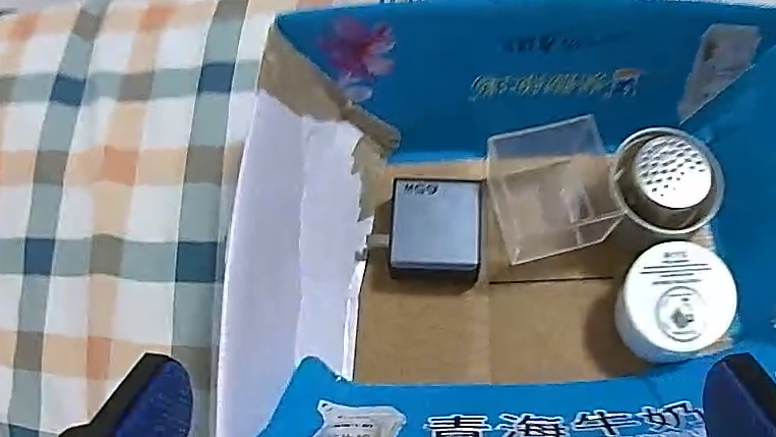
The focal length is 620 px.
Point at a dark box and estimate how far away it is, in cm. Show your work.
Pixel: (436, 228)
Edges: (433, 276), (437, 180)
Span in the image = √((437 - 433)² + (276 - 180)²) = 96 px
Actual span ≈ 5.8 cm
Depth = focal length · actual span / span in the image = 620 · 5.8 / 96 = 37.5 cm
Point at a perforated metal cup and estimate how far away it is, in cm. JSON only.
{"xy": [667, 175], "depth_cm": 34.3}
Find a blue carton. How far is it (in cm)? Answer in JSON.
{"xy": [543, 430], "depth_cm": 29.0}
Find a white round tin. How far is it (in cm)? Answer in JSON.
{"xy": [675, 303], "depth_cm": 32.9}
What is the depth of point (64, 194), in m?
0.41
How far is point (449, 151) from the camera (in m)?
0.41
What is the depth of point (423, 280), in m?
0.38
